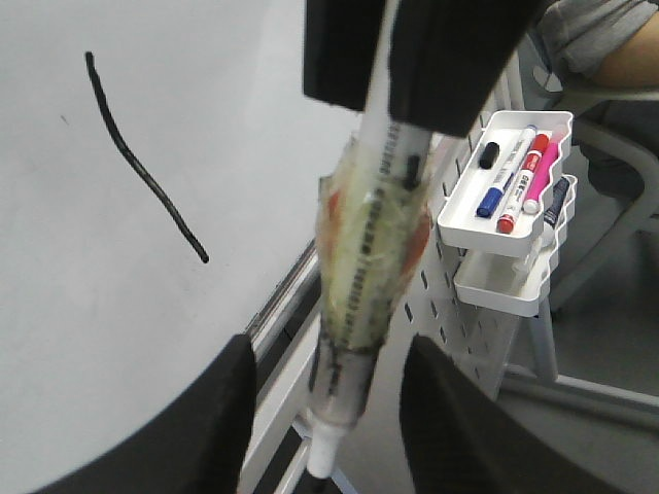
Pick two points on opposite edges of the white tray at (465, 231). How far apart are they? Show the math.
Physical size ≈ 9.2 cm
Opposite edges: (468, 164), (552, 194)
Size in the image = √((552 − 468)² + (194 − 164)²) = 89 px
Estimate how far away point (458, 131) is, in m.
0.08
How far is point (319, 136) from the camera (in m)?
0.29
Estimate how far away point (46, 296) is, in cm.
18.0
